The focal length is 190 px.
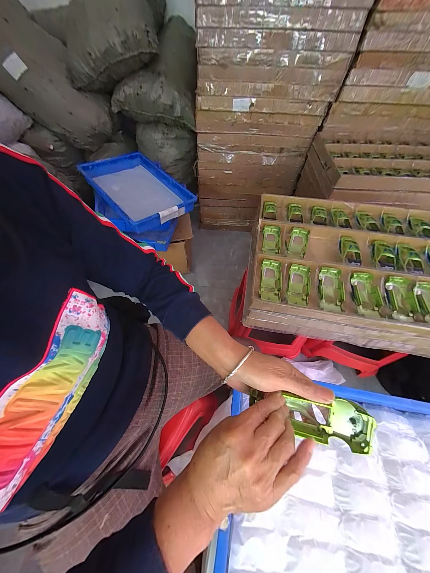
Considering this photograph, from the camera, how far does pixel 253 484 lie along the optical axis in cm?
17.3

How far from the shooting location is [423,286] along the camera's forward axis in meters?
0.494

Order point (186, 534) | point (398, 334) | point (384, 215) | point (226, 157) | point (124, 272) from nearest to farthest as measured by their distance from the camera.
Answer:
1. point (186, 534)
2. point (124, 272)
3. point (398, 334)
4. point (384, 215)
5. point (226, 157)

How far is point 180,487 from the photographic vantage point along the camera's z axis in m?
0.196

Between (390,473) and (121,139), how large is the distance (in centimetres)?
200.9

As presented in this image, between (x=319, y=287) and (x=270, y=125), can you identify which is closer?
(x=319, y=287)

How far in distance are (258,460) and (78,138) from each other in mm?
1811

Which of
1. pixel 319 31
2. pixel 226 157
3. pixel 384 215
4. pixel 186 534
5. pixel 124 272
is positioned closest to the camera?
pixel 186 534

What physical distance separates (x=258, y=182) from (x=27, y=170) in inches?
50.99

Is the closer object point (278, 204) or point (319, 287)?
point (319, 287)

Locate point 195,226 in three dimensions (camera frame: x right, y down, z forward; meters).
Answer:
(-0.159, -0.484, 1.504)

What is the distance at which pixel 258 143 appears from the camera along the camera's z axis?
104.4cm

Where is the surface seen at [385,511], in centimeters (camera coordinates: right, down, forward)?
(27.5, 36.3, 30.1)

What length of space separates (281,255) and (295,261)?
4.0 centimetres

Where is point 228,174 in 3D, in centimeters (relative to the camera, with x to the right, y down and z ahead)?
(8.6, -71.4, 118.5)

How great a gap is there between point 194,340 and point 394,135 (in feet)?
4.966

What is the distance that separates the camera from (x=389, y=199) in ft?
2.580

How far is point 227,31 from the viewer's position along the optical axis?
2.481 ft

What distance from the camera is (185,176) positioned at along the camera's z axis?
55.15 inches

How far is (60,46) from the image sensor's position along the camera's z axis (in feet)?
3.548

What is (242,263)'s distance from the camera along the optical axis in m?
1.314

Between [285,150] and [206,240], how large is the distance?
751mm

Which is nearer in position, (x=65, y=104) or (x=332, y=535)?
(x=332, y=535)
